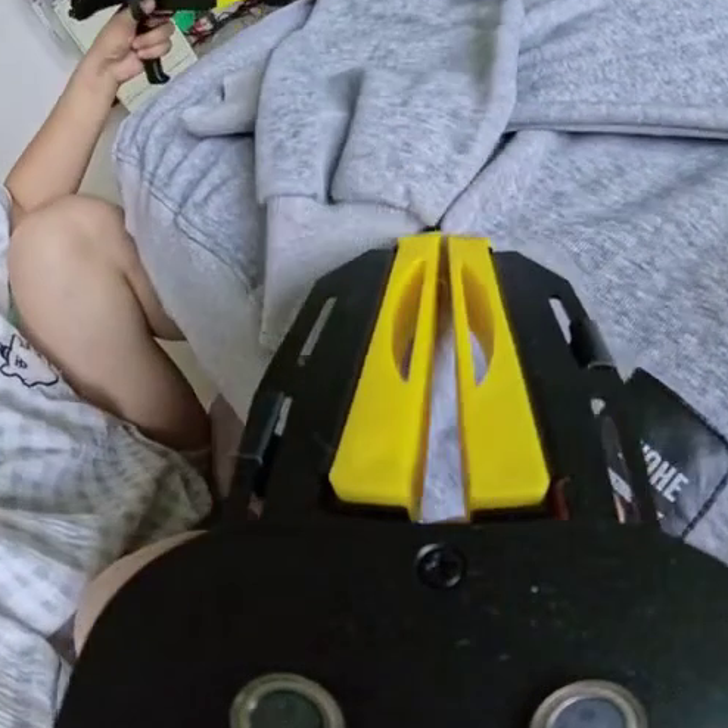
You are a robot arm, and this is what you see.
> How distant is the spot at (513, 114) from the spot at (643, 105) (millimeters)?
79 millimeters.
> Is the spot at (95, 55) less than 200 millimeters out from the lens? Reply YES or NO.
NO.
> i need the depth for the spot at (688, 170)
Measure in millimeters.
159 millimeters.
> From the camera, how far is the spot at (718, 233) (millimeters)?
146 millimeters.
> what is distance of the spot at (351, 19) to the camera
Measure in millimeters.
301 millimeters.
